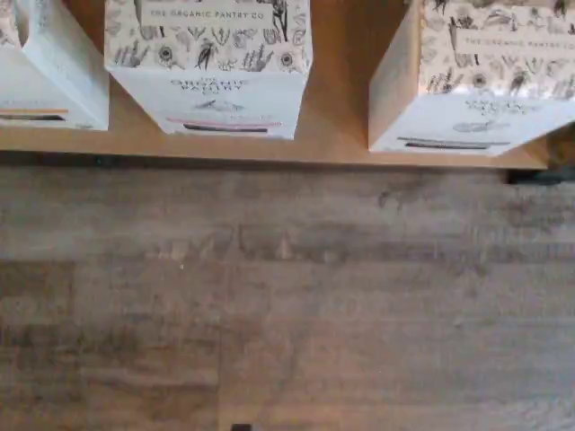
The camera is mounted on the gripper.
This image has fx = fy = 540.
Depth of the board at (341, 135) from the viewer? 50.7 cm.
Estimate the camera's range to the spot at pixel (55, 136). 49.4 cm.
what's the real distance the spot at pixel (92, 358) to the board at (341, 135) 33.3 cm.
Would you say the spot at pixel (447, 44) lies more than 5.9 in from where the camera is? Yes.
